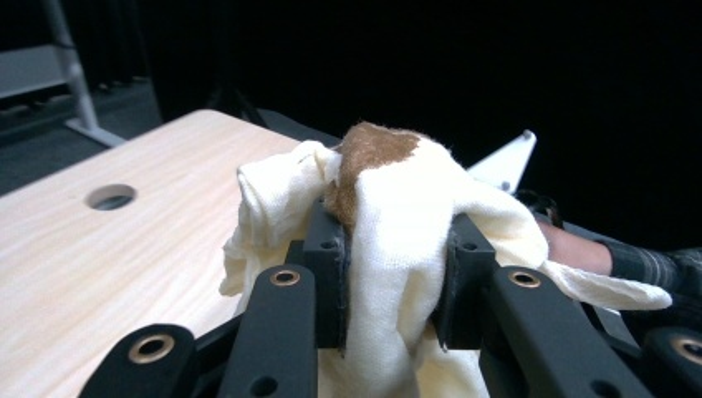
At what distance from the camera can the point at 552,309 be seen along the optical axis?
63 mm

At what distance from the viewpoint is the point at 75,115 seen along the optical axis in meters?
1.75

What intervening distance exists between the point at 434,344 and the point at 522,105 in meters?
0.85

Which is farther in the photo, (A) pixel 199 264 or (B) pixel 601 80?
(B) pixel 601 80

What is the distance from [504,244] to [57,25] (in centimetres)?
183.9

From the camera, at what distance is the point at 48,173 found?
1.40 meters

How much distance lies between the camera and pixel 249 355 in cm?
5.2

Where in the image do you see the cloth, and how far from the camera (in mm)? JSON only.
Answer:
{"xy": [398, 216], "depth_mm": 81}

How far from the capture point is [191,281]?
1.118ft

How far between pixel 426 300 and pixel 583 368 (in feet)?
0.12

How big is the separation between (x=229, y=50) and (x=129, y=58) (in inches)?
38.58

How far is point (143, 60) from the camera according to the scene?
82.11 inches

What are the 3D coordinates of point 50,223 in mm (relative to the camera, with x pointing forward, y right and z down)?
(370, -312, 25)

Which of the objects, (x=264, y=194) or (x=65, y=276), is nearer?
(x=264, y=194)

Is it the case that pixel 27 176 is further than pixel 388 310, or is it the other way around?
pixel 27 176

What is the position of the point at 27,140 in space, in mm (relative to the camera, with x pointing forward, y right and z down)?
(1553, -1410, -258)

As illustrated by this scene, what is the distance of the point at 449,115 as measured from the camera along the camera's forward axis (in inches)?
36.79

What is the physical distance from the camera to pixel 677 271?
357 millimetres
